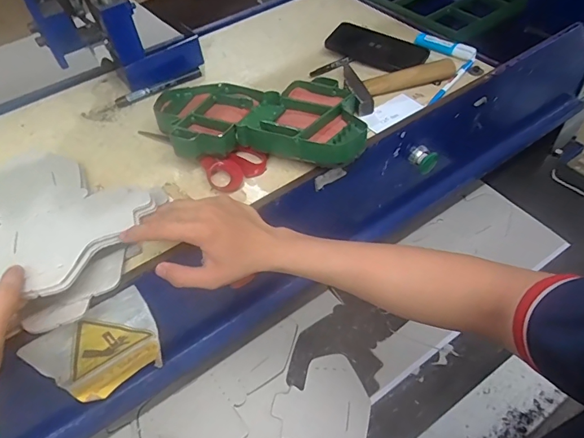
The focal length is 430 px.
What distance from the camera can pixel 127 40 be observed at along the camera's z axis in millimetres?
655

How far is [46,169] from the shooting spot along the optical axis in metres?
0.581

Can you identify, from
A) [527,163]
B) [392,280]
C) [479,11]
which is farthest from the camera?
[527,163]

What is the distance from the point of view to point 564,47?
750 millimetres

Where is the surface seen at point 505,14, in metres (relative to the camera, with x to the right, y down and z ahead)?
(0.399, -0.381, 0.810)

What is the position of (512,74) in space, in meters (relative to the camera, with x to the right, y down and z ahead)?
(0.345, -0.226, 0.678)

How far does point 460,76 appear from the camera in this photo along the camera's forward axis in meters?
0.660

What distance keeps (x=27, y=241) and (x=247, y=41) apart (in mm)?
516

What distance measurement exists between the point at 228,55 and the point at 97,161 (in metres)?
0.302

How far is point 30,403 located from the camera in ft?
1.761

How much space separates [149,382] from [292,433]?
0.749 feet

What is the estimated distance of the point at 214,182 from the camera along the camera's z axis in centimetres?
57.0

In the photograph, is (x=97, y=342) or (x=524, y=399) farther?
(x=524, y=399)

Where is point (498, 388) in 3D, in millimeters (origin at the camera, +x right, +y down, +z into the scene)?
(335, 274, 702)

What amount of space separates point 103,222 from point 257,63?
398mm

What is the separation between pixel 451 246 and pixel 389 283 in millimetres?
433

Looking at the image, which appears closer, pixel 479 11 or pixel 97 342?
pixel 97 342

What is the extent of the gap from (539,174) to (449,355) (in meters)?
0.482

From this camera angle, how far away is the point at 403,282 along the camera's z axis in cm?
46.0

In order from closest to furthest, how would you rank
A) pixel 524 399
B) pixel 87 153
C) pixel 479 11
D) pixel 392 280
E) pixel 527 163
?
pixel 392 280 < pixel 87 153 < pixel 524 399 < pixel 479 11 < pixel 527 163

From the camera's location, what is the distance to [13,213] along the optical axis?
0.508 meters

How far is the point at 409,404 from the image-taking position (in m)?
0.676

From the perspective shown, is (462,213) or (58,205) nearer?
(58,205)
